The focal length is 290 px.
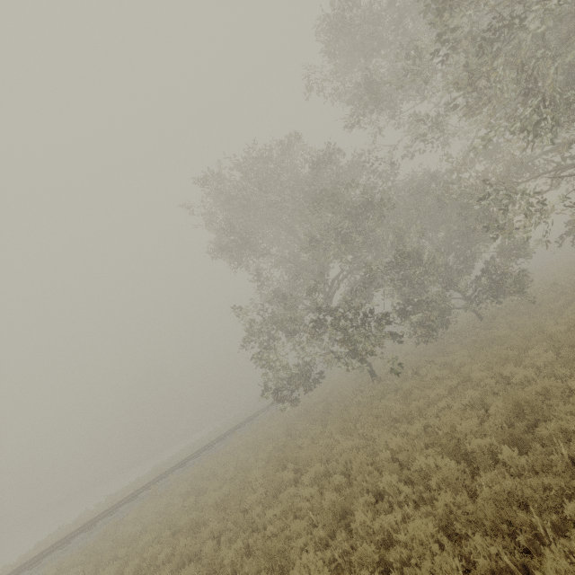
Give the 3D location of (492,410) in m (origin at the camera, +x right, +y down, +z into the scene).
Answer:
(5.30, 3.17, 7.43)

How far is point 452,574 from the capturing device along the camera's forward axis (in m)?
3.83

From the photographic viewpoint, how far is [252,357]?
1675cm

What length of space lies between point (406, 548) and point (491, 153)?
19205 mm

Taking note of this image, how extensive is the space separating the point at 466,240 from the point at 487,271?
287 centimetres

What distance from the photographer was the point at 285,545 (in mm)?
6609

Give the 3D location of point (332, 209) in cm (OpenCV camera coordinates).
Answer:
(240, -411, 1522)

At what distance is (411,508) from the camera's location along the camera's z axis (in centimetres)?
564

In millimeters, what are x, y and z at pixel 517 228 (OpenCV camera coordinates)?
(7477, -1909, 9328)

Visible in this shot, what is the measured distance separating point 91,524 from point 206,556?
14465 mm

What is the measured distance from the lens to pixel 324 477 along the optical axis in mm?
8711

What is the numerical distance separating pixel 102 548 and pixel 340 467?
37.9ft

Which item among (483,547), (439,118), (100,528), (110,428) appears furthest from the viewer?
(110,428)

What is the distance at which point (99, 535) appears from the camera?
14.6 meters

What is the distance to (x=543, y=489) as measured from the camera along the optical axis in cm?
469

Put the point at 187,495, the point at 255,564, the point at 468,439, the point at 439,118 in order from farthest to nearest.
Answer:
the point at 187,495, the point at 439,118, the point at 468,439, the point at 255,564

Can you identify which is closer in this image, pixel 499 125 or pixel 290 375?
pixel 499 125

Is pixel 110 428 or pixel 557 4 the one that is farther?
pixel 110 428

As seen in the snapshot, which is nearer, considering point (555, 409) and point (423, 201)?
point (555, 409)
